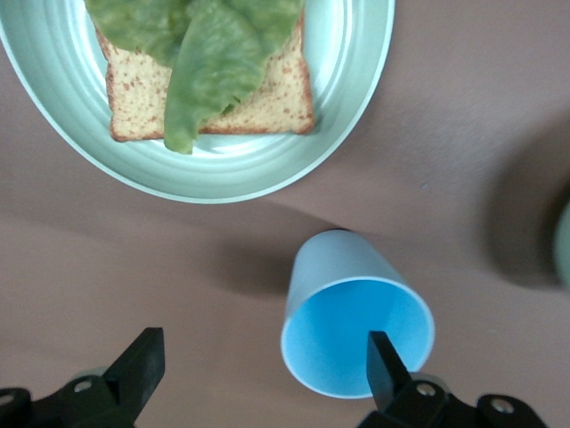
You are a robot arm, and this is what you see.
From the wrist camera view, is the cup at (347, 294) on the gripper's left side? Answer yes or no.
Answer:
no
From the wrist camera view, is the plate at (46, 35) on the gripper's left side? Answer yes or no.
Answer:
yes
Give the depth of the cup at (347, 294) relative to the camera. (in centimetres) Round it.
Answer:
25 cm
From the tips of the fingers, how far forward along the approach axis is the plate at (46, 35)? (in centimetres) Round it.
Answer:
3 cm
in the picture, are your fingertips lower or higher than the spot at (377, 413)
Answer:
higher
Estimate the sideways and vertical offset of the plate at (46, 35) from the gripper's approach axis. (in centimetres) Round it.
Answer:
left: 12 cm, up: 16 cm
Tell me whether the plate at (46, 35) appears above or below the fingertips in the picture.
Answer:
above
